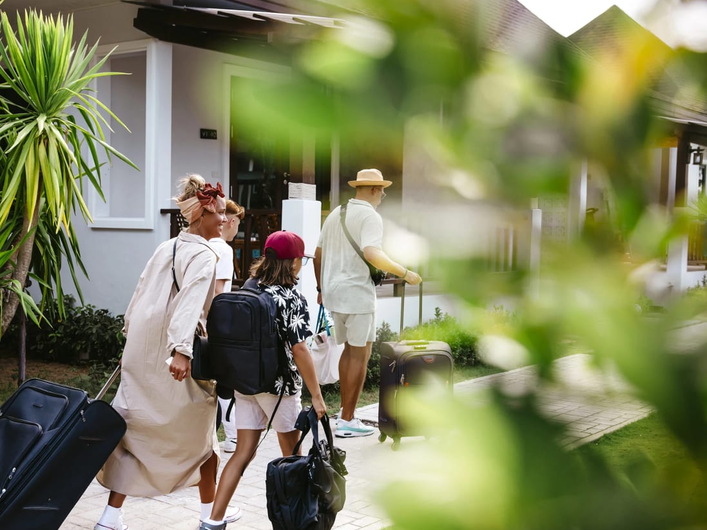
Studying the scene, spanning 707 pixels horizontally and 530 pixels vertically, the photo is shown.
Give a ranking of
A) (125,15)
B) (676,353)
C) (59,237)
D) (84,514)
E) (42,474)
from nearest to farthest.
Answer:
1. (676,353)
2. (42,474)
3. (84,514)
4. (59,237)
5. (125,15)

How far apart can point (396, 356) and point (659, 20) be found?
5976 mm

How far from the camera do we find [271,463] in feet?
14.9

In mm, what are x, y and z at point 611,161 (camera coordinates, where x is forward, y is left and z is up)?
(583, -172, 69)

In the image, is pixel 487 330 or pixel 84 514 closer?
pixel 487 330

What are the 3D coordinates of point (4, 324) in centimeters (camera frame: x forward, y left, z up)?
(691, 285, -48)

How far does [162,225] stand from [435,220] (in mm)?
9728

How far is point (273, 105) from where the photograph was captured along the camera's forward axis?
0.57m

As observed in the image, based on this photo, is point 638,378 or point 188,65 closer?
point 638,378

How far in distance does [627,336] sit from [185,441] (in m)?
4.30

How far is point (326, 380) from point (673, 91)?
22.2 feet

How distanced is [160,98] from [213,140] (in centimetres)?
151

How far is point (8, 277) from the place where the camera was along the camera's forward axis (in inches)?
286

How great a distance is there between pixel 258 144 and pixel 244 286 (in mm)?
4038

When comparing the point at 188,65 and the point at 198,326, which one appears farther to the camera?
the point at 188,65

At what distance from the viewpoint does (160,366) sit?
4.55 meters

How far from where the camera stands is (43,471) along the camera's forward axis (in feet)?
13.7

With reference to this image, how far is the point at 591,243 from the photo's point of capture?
595 millimetres

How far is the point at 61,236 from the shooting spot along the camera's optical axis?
8.04 meters

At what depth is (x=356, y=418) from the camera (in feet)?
23.8

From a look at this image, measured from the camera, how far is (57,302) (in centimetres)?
853

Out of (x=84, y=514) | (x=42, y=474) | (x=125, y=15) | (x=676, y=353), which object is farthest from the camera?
(x=125, y=15)

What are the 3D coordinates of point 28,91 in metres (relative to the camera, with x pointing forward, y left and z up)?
(6.71, 2.57, 1.37)
